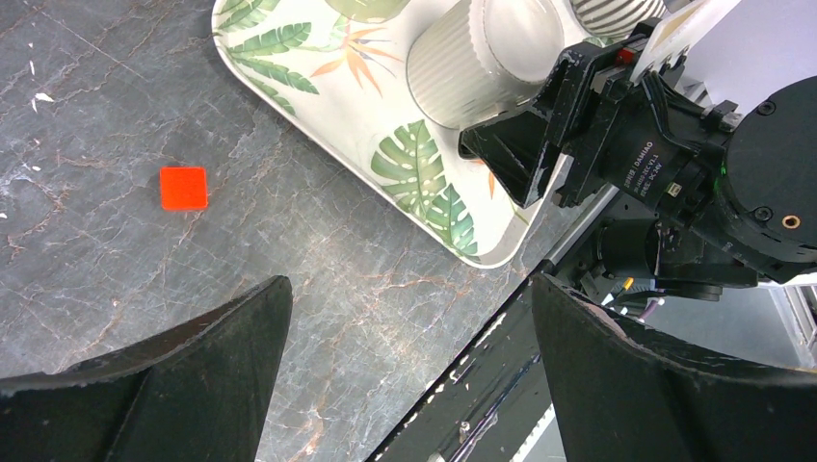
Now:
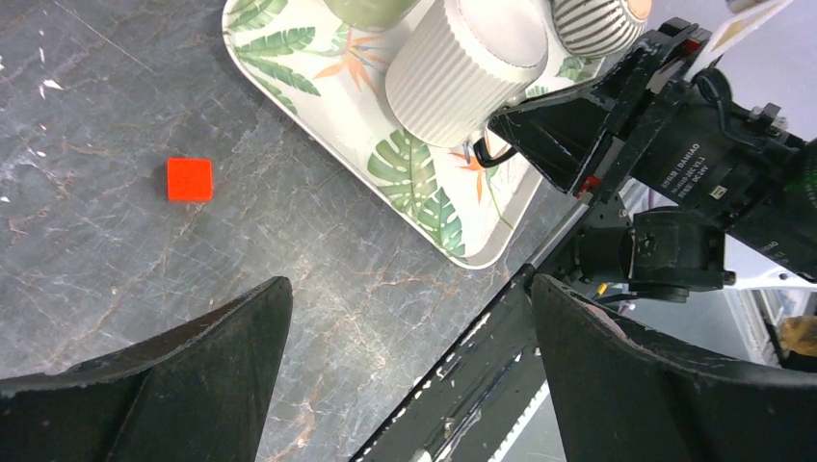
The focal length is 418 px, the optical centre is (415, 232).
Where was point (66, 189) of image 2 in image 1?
[63, 202]
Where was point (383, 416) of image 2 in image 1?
[395, 421]
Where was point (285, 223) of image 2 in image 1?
[286, 228]
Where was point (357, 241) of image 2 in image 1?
[363, 243]
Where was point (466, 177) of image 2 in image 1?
[477, 171]
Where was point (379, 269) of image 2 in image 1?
[386, 272]
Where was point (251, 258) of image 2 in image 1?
[253, 265]
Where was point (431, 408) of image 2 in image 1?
[444, 412]
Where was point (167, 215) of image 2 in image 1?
[165, 224]
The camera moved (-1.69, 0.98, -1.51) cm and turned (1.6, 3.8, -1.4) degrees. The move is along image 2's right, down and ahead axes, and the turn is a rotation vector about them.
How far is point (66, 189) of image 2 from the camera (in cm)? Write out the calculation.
In image 1: (63, 202)
Lens distortion: small
Without the rotation = (63, 202) rotated by (-1.6, -3.8, 1.4) degrees = (14, 203)
Parallax in x = 14 − 66 = -52 px
Pixels from centre = 14 − 415 = -401 px
Depth = (focal length × move right − pixels from centre × move ahead) ÷ parallax = (418 × (-1.69) − (-401) × (-1.51)) ÷ (-52) = (-706.42 − 605.51) ÷ (-52) = -1311.93 ÷ (-52) = 25.2 cm
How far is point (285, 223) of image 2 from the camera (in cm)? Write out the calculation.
In image 1: (286, 228)
Lens distortion: small
Without the rotation = (286, 228) rotated by (-1.6, -3.8, 1.4) degrees = (255, 236)
Parallax in x = 255 − 285 = -30 px
Pixels from centre = 255 − 415 = -160 px
Depth = (focal length × move right − pixels from centre × move ahead) ÷ parallax = (418 × (-1.69) − (-160) × (-1.51)) ÷ (-30) = (-706.42 − 241.6) ÷ (-30) = -948.02 ÷ (-30) = 31.6 cm
